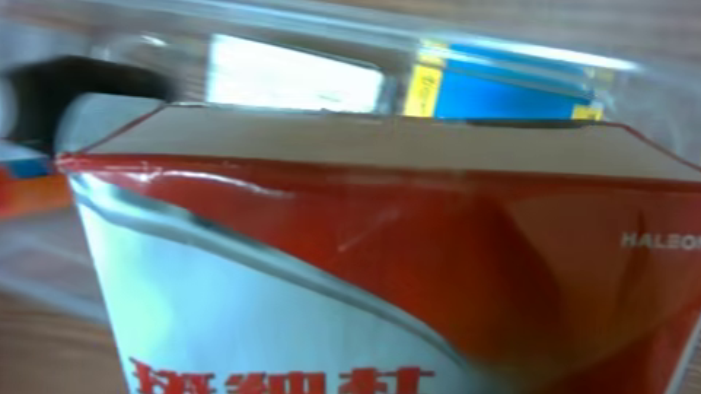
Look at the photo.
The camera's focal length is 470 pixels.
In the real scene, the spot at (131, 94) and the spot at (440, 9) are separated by 16.8 centimetres, point to point.
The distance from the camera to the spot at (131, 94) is 25.8 centimetres.
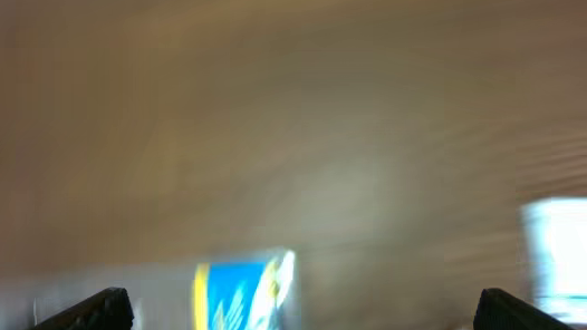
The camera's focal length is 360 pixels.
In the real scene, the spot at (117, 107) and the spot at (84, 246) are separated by 17.0 centimetres, point to point.
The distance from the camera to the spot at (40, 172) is 43.9 centimetres.
